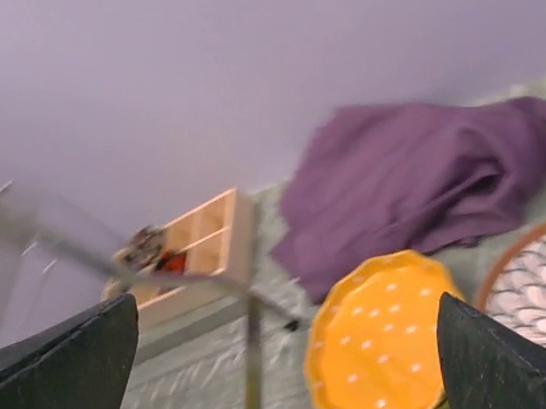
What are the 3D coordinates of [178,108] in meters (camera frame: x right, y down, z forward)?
(-0.138, -0.140, 0.785)

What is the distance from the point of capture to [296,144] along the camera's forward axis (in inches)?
31.62

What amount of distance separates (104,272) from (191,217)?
16.01 inches

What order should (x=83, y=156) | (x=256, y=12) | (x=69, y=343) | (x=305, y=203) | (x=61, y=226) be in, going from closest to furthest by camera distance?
(x=69, y=343)
(x=256, y=12)
(x=305, y=203)
(x=83, y=156)
(x=61, y=226)

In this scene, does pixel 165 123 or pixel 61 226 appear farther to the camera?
pixel 61 226

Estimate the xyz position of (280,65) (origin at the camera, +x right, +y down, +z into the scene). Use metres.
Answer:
(0.010, -0.180, 0.688)

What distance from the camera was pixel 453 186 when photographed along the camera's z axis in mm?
552

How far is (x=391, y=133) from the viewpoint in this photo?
0.670m

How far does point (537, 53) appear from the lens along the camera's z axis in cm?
60.4

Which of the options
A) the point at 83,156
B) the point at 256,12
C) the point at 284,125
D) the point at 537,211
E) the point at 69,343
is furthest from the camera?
the point at 83,156

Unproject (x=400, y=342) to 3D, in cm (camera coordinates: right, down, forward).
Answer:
(13.0, 14.0, 51.3)

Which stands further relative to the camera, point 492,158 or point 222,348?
point 222,348

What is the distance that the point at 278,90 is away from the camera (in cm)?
72.2

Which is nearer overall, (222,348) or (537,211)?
(537,211)

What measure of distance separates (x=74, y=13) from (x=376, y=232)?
465 millimetres

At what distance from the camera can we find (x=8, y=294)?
0.397 m

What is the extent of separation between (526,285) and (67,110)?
69.8 cm

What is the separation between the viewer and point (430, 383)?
1.523 ft

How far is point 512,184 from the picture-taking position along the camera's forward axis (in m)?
0.504

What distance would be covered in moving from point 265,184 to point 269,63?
0.251m

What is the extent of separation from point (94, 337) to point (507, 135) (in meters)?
0.497

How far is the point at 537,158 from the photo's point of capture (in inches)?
20.39

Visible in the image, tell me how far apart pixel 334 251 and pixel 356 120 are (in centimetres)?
18.9
